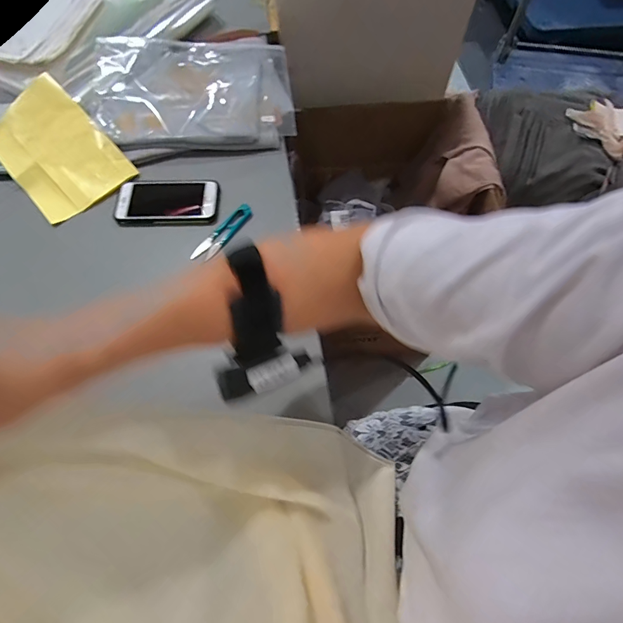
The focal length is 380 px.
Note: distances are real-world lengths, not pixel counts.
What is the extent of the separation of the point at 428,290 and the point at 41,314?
0.472 metres

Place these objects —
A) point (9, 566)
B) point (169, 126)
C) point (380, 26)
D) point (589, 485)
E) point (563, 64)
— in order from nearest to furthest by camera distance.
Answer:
point (589, 485) → point (9, 566) → point (169, 126) → point (380, 26) → point (563, 64)

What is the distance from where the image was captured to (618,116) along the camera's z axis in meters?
1.033

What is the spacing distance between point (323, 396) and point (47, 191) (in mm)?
477

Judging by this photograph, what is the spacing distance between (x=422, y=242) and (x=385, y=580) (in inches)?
12.78

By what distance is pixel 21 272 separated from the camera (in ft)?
1.619

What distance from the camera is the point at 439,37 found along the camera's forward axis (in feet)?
2.258

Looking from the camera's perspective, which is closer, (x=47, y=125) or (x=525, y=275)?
(x=525, y=275)

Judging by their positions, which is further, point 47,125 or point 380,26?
point 380,26

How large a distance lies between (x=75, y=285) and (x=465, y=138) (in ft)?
2.352

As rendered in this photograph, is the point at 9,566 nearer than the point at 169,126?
Yes

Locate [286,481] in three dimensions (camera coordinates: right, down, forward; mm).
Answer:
(-24, 164, 366)

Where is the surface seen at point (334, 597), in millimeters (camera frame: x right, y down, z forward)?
(21, 261, 346)

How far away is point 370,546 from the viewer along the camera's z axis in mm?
376

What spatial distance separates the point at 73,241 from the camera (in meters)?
0.516

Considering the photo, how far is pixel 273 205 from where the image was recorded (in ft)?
1.777

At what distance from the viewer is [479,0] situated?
1.835m

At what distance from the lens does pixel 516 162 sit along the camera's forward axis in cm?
104.2

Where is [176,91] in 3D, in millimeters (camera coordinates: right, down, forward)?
(-200, -325, 563)

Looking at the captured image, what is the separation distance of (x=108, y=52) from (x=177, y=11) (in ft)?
0.652

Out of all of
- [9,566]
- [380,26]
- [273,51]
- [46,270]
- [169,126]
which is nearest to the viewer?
[9,566]

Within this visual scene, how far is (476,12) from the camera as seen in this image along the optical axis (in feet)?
6.127

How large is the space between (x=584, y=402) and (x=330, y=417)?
0.980 feet
